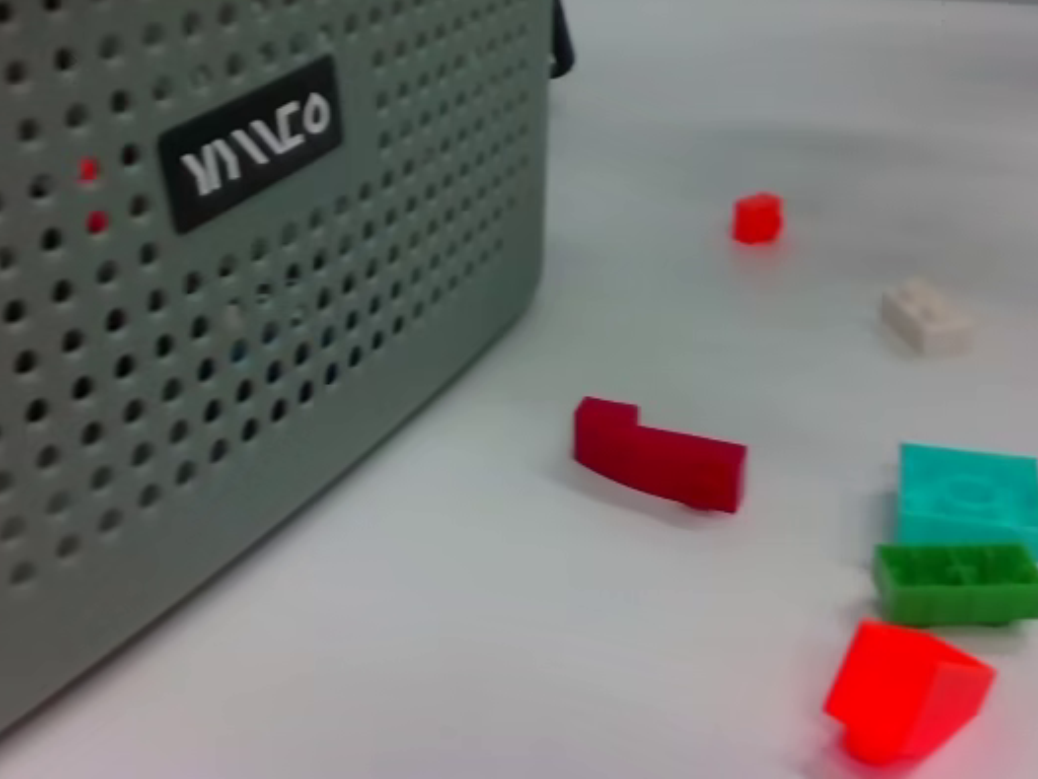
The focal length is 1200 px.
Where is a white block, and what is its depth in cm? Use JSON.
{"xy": [928, 314], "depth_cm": 37.7}
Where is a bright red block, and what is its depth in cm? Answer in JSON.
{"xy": [906, 691], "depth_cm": 22.3}
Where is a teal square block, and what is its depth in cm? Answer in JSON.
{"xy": [971, 497], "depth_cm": 28.7}
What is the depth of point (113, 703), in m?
0.257
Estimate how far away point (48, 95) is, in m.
0.213
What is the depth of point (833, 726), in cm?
24.0
